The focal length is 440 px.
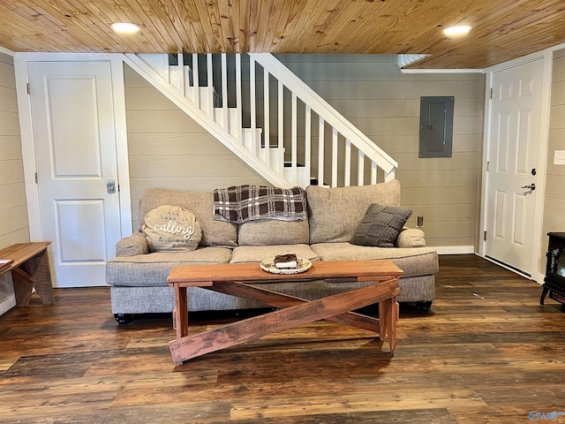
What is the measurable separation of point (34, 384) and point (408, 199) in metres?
3.87

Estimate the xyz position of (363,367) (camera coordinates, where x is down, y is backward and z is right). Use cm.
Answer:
(87, -248, 45)

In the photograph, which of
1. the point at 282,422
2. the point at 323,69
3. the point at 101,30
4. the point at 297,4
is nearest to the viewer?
the point at 282,422

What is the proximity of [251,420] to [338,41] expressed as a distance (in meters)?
2.80

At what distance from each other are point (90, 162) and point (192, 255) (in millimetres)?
1457

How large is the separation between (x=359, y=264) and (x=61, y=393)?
1.79 meters

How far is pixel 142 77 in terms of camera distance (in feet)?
12.6

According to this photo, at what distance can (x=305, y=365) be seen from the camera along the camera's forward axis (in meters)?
2.52

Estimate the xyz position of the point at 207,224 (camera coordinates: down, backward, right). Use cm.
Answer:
(11, -368, -63)

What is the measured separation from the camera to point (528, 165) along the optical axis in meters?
4.09

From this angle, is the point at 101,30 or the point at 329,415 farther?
the point at 101,30

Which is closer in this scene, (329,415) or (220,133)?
(329,415)

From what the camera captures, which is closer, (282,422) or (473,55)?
(282,422)

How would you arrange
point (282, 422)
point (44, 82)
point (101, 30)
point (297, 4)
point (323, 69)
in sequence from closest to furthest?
point (282, 422) → point (297, 4) → point (101, 30) → point (44, 82) → point (323, 69)

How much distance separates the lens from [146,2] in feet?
8.11

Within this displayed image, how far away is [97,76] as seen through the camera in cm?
382

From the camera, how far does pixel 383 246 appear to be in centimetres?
341

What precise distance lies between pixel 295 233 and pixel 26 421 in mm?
2200

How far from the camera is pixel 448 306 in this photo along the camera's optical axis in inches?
135

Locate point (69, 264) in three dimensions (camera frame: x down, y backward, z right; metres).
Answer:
(0.48, -4.02, -1.94)

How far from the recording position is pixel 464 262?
15.3 feet

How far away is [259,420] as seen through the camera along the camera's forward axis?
2.03m

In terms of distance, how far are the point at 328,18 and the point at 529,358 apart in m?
2.40
